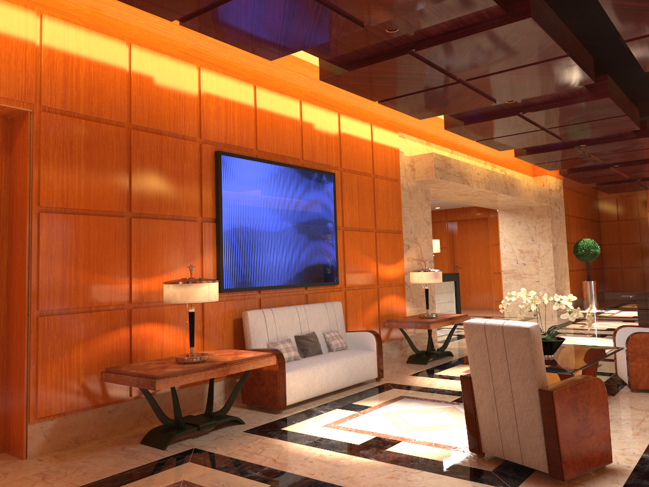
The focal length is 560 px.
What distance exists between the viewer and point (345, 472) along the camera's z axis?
12.1ft

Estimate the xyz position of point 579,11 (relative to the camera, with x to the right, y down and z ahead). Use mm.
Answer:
(2908, -2385, 6403)

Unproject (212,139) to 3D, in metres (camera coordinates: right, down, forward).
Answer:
(-1.16, -0.84, 5.78)

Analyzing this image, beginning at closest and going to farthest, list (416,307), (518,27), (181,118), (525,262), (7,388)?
(7,388), (518,27), (181,118), (416,307), (525,262)

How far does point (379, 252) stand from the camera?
8143mm

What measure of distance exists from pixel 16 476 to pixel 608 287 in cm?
1942

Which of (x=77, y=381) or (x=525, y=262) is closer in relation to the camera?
(x=77, y=381)

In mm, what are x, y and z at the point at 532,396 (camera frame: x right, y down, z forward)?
(1272, 1072, 3430)

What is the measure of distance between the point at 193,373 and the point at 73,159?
78.6 inches

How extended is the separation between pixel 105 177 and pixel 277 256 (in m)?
2.19

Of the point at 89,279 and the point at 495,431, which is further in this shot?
the point at 89,279

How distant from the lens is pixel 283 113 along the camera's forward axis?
6.70m

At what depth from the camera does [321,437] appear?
4460 mm

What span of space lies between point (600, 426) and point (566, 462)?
0.40 meters

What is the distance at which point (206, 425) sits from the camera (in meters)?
4.59

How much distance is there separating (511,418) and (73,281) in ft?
11.3

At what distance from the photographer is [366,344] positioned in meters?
6.63

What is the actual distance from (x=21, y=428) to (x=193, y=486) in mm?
1599

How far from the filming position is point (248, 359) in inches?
188

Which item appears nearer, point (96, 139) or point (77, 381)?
point (77, 381)

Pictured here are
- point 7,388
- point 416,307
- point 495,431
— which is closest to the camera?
point 495,431

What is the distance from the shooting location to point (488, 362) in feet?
12.1

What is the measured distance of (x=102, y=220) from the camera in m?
4.75
